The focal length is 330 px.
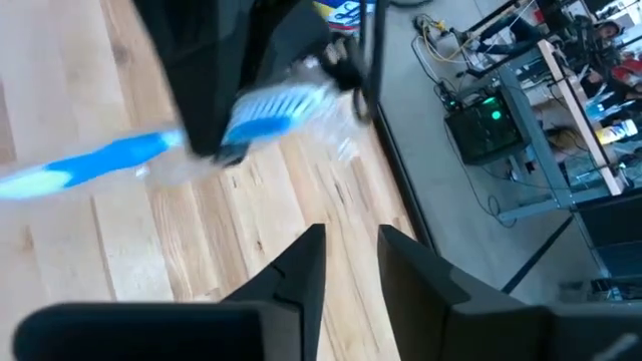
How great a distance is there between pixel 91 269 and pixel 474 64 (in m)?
3.961

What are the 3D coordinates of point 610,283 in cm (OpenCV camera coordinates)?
(280.0, 98.1, 310.7)

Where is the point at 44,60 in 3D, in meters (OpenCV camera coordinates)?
(-0.251, -0.110, 0.294)

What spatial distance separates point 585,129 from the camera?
7.970 feet

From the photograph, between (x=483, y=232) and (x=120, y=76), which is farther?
(x=483, y=232)

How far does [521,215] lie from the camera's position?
293.0cm

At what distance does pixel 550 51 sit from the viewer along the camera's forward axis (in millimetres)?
2556

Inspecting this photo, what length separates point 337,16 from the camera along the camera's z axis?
0.429m

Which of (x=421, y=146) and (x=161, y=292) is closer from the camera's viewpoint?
(x=161, y=292)

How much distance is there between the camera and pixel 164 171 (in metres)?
0.330

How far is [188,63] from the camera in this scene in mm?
108

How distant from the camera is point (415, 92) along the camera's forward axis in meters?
2.770

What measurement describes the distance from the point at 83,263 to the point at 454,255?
93.63 inches

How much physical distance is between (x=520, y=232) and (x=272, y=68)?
370.9 centimetres

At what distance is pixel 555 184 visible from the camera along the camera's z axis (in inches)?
103.84

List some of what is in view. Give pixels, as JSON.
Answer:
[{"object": "toothbrush", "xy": [129, 150]}]

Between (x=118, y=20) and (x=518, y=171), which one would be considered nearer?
(x=118, y=20)

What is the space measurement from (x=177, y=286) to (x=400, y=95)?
2.537 meters
